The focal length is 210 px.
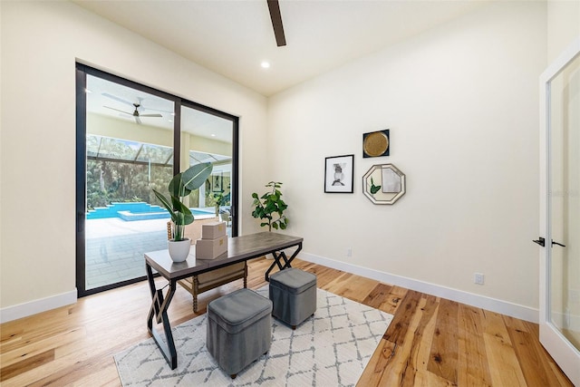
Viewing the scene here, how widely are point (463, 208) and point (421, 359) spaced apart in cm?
168

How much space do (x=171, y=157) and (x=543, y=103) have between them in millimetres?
4138

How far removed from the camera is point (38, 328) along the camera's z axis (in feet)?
6.25

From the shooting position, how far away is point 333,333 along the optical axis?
6.14ft

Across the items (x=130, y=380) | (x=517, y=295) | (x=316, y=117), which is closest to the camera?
(x=130, y=380)

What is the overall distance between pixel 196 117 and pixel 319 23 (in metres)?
2.32

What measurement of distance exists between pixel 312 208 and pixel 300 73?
235 cm

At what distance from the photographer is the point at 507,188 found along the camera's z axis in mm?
2195

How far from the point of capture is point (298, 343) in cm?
173

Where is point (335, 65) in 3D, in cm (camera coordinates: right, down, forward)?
(75, -209, 345)

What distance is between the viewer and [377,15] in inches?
96.9

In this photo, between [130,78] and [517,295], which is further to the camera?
[130,78]

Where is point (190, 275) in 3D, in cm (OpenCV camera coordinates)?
(-72, 59, 154)

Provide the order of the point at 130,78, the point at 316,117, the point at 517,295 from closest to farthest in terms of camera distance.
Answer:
the point at 517,295
the point at 130,78
the point at 316,117

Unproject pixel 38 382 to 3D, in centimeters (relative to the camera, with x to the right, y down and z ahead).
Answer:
(-163, 123, 137)

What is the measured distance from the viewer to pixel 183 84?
126 inches

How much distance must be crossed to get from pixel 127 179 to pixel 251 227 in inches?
85.0

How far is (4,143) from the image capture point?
6.45 ft

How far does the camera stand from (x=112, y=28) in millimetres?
2570

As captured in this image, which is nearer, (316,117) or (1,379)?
(1,379)

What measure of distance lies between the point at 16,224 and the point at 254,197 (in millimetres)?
2758

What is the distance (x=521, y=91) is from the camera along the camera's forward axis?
2.13 metres

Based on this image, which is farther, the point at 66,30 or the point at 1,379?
the point at 66,30
